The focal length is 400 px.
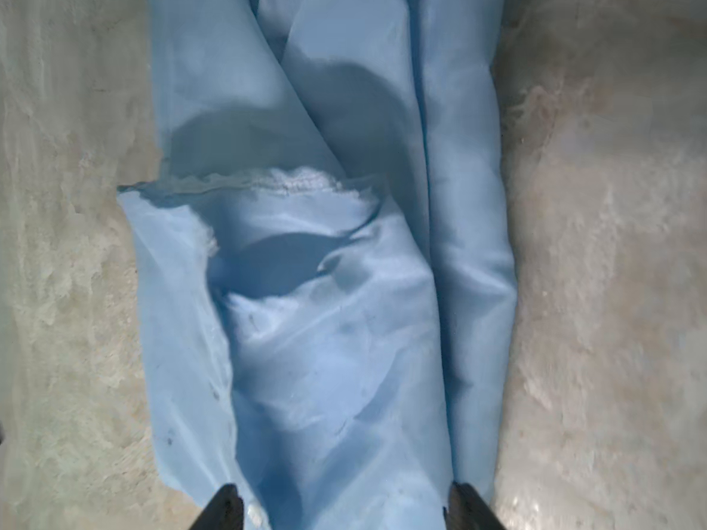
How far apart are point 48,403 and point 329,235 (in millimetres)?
441

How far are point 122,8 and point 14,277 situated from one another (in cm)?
31.1

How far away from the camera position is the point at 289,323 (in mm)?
180

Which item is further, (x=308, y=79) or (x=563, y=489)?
(x=308, y=79)

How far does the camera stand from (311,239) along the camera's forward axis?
6.57 inches

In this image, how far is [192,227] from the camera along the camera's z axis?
0.18 metres

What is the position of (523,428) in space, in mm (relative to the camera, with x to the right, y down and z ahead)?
(80, 73, 191)

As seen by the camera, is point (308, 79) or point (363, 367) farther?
point (308, 79)

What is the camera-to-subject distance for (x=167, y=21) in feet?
0.82

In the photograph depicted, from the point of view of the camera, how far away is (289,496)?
21.3cm

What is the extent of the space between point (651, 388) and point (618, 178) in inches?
3.18

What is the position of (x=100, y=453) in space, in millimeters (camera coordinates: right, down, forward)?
(-246, 172, 378)

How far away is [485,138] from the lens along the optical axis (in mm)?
164

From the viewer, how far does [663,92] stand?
0.515 ft

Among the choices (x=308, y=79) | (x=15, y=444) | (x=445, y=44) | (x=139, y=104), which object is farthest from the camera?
(x=15, y=444)

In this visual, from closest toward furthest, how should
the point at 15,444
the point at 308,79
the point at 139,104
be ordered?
the point at 308,79 < the point at 139,104 < the point at 15,444

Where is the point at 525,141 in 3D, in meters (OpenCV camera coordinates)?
(0.075, -0.050, 0.181)

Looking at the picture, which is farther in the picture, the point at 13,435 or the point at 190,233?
the point at 13,435

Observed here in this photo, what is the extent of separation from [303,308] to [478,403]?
0.284 ft

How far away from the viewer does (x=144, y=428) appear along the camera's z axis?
339 mm

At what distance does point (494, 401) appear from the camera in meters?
0.18

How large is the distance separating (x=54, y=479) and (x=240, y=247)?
0.45 meters

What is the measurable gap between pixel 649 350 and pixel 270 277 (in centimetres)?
15.7
